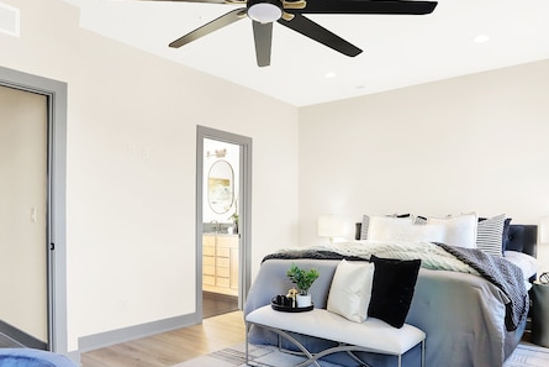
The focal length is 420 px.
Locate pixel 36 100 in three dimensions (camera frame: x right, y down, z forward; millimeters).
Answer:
(-2014, -694, 3495)

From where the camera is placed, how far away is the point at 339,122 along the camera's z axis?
5.80 meters

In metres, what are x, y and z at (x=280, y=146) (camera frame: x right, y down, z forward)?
(0.08, -0.51, 5.87)

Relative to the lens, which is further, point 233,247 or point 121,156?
point 233,247

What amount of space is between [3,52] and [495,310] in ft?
12.0

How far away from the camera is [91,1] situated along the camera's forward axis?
3184 mm

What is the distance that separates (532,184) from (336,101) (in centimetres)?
260

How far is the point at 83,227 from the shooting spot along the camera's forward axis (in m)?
3.45

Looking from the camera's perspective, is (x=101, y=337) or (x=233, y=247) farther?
(x=233, y=247)

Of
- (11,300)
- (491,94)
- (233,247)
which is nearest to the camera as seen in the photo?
(11,300)

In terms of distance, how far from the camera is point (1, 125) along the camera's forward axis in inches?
159

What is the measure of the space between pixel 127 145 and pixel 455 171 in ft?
11.7

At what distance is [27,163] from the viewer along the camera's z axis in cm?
361

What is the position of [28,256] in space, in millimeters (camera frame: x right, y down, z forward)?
(-2162, 642, 3548)

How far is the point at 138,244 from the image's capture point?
3911 millimetres

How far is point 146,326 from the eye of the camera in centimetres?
391

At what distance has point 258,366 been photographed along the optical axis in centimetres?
306

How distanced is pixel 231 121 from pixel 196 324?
7.77ft

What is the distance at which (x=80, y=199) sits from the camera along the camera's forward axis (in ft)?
11.3

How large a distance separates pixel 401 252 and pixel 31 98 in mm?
3322

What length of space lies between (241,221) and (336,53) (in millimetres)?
2276

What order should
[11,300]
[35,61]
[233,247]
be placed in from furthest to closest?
[233,247] → [11,300] → [35,61]

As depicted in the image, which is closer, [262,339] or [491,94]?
[262,339]
